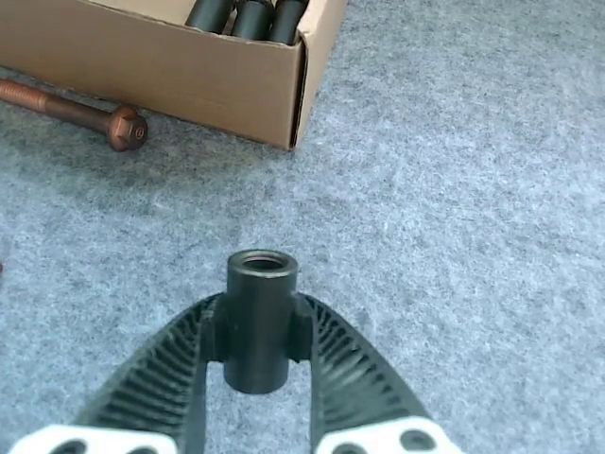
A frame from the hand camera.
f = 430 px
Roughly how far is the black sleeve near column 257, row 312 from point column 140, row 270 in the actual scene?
8.3 cm
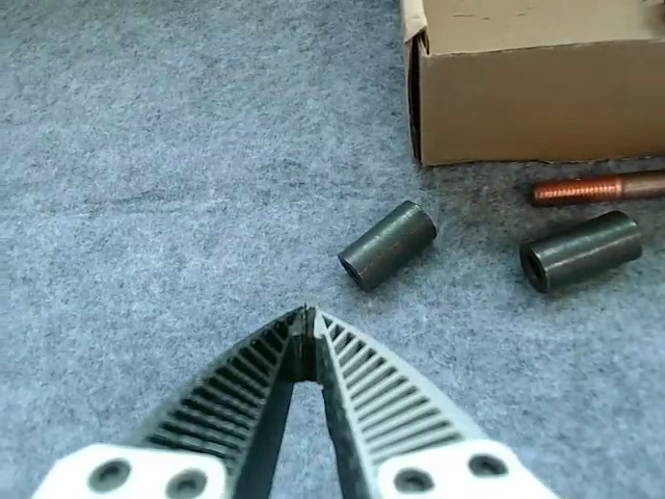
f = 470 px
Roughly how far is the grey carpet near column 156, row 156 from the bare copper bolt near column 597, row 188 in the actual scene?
18.6 cm
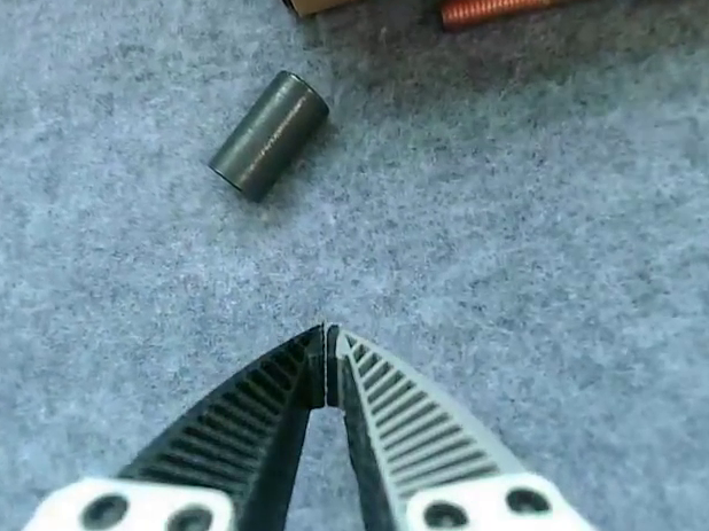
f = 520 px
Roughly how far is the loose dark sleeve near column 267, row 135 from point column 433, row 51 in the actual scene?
5.4 cm
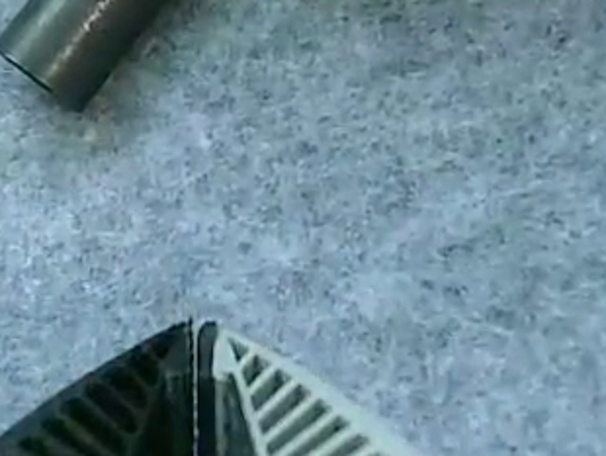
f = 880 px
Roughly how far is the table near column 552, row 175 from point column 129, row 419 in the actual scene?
7.5 cm
